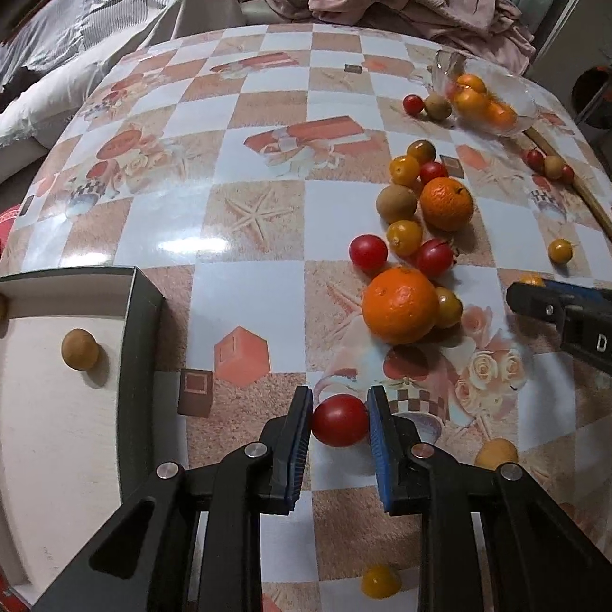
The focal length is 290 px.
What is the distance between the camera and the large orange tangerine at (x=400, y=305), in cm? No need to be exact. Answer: 13cm.
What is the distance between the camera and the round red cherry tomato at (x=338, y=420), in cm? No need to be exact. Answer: 11cm.
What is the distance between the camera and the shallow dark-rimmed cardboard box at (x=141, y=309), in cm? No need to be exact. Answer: 12cm.
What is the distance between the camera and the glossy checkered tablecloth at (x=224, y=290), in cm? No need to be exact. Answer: 16cm.
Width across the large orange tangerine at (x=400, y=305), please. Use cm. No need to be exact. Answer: 4cm.
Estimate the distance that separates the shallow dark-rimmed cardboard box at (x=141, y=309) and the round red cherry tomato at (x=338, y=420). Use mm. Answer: 110mm.
